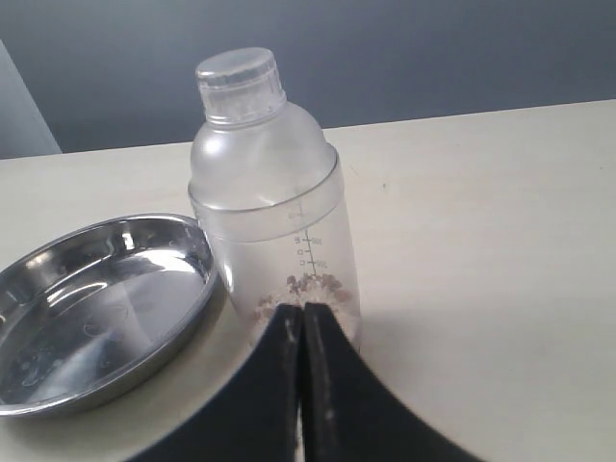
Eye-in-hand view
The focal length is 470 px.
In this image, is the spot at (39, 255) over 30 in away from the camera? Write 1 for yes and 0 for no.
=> 0
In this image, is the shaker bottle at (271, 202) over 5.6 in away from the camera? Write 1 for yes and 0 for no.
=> 1
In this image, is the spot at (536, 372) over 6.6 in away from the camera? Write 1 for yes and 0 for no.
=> 1
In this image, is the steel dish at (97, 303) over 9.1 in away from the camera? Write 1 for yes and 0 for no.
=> 1
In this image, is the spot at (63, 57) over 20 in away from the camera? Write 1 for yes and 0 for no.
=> 1
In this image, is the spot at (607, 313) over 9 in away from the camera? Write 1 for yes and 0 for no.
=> 1
